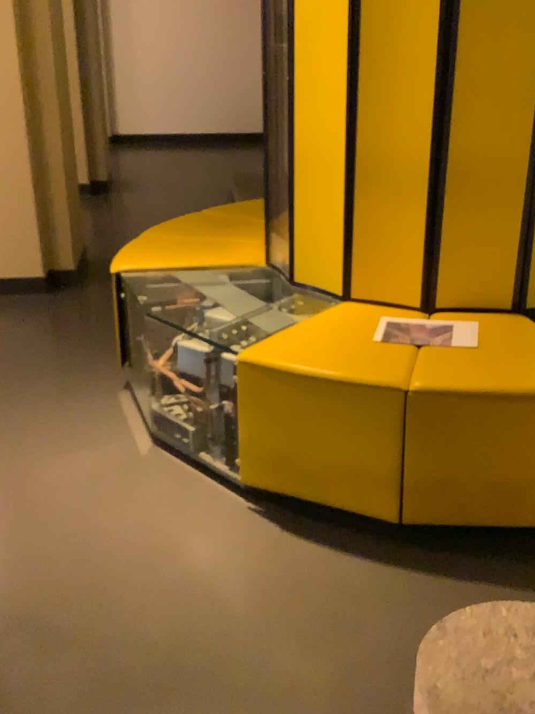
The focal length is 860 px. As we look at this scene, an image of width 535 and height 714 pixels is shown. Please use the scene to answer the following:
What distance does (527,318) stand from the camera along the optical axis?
273 centimetres

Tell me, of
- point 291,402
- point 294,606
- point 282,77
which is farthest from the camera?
point 282,77

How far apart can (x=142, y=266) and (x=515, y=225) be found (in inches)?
56.9

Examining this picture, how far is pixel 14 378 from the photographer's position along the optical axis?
11.5 ft

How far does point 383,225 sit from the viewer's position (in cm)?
272

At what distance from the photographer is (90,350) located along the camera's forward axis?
12.5 feet

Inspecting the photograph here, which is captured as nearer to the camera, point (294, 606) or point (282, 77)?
point (294, 606)

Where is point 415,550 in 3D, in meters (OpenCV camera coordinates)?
(0.41, 0.54, 2.39)

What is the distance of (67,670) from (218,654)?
0.34 m

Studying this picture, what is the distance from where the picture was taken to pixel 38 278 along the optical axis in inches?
182

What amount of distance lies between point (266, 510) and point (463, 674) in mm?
957

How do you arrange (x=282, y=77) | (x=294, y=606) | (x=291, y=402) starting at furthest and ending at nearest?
1. (x=282, y=77)
2. (x=291, y=402)
3. (x=294, y=606)

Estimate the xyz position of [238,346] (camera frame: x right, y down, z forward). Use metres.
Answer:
(-0.09, -0.03, 2.66)

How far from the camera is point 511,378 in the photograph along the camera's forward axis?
7.33 feet

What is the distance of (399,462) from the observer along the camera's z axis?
2.31 meters

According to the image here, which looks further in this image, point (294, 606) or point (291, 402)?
point (291, 402)

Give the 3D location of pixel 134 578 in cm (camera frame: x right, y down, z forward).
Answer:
(-35, 59, 228)

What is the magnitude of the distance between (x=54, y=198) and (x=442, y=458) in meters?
2.98

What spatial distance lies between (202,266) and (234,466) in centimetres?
103

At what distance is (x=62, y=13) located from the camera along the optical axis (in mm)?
4343

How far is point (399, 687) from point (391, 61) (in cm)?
173

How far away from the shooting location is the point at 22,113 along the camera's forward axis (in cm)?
428
